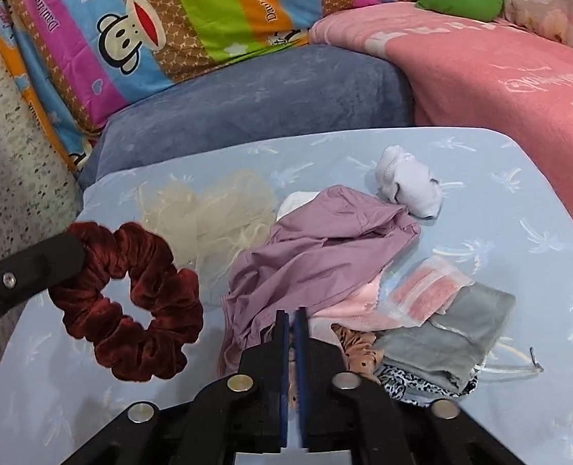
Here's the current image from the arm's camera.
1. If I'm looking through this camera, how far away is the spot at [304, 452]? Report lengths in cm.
It's roughly 16.0 centimeters from the lens.
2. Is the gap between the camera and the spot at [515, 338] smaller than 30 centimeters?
Yep
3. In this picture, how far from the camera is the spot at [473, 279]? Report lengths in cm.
21.7 centimeters.
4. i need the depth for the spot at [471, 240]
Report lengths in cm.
Estimated at 24.3 centimeters.
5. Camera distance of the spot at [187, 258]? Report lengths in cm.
Depth: 24.7 centimeters.
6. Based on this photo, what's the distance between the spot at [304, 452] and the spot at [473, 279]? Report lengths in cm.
Looks like 17.8 centimeters.
